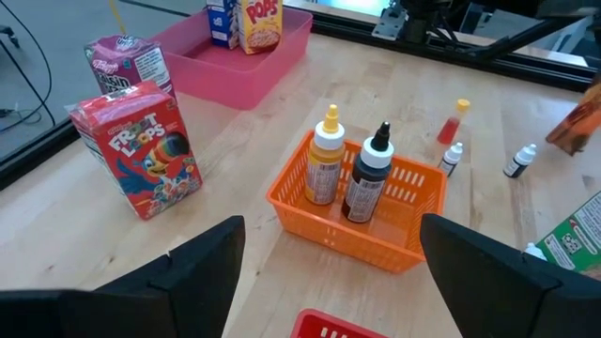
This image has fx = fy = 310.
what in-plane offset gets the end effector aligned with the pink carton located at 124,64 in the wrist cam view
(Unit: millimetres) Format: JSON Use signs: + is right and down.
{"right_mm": -194, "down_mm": -54}
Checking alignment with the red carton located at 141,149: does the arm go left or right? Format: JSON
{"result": "left"}
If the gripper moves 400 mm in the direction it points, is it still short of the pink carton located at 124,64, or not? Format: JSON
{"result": false}
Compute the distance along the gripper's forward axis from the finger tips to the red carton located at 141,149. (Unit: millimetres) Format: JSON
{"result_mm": 164}
